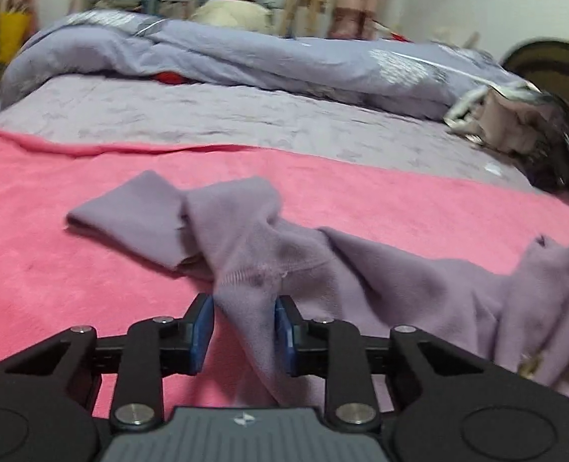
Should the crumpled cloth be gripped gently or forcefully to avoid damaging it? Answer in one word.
Gently
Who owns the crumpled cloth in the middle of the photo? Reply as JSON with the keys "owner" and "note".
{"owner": null, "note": "The photo doesn't show who owns the cloth."}
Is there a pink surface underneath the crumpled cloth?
Yes, there is.
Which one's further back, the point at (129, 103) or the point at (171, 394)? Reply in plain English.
The point at (129, 103) is the farther one.
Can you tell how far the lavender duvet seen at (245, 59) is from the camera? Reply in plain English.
935 mm from the camera.
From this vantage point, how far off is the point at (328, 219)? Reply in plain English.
It's roughly 364 mm from the lens.
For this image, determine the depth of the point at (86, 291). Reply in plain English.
It's roughly 202 mm from the lens.
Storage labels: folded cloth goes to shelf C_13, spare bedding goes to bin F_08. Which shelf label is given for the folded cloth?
Shelf C_13
